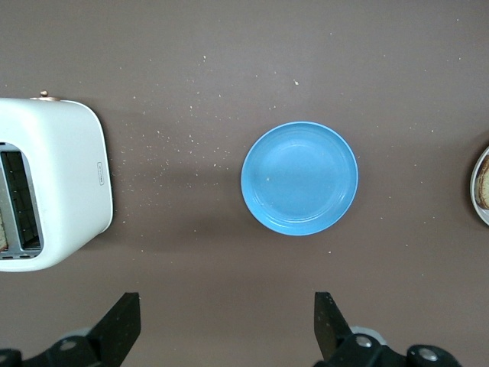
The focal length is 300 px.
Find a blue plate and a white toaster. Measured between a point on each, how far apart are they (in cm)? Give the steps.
Blue plate: at (299, 173), depth ≈ 51.6 cm
White toaster: at (55, 179), depth ≈ 36.7 cm
Gap in the image plane ≈ 33.2 cm
Depth gap = 51.6 − 36.7 = 14.9 cm
Distance = √(gap in the image plane² + depth gap²) = √(33.2² + 14.9²) = 36.4 cm
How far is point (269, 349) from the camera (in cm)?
60.9
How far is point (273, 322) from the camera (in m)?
0.594
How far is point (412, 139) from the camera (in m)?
0.510
